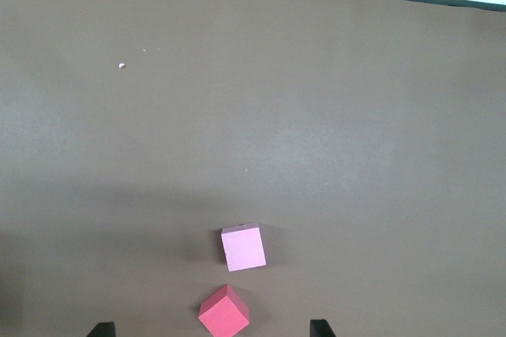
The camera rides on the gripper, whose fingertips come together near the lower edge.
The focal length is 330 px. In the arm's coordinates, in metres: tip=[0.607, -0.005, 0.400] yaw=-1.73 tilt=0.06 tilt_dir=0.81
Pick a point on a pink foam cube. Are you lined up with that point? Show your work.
Pink foam cube: pixel (223, 314)
Spot straight below the gripper: (238, 220)
Offset right in the picture ~ -0.023 m
Offset up in the picture ~ -0.141 m
Picture right, in the arm's axes = (cos(yaw), sin(yaw)) = (cos(-1.73), sin(-1.73)) = (-0.159, -0.987)
Picture up, in the arm's axes = (-sin(yaw), cos(yaw)) = (0.987, -0.159)
Move = offset right * picture right + offset up * picture up = -0.023 * (-0.159, -0.987) + (-0.141) * (0.987, -0.159) = (-0.136, 0.045) m
Target = tip + move = (0.607, -0.005) + (-0.136, 0.045) = (0.471, 0.040) m
Length of the move = sqrt((-0.136)**2 + 0.045**2) = 0.143 m
Lined up (within 0.02 m)? 0.143 >= 0.02, so no
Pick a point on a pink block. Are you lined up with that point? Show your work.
Pink block: pixel (242, 241)
Spot straight below the gripper: (238, 220)
Offset right in the picture ~ 0.009 m
Offset up in the picture ~ -0.026 m
Picture right, in the arm's axes = (cos(yaw), sin(yaw)) = (cos(-1.73), sin(-1.73)) = (-0.159, -0.987)
Picture up, in the arm's axes = (-sin(yaw), cos(yaw)) = (0.987, -0.159)
Move = offset right * picture right + offset up * picture up = 0.009 * (-0.159, -0.987) + (-0.026) * (0.987, -0.159) = (-0.027, -0.005) m
Target = tip + move = (0.607, -0.005) + (-0.027, -0.005) = (0.580, -0.010) m
Length of the move = sqrt((-0.027)**2 + (-0.005)**2) = 0.027 m
Lined up (within 0.02 m)? 0.027 >= 0.02, so no
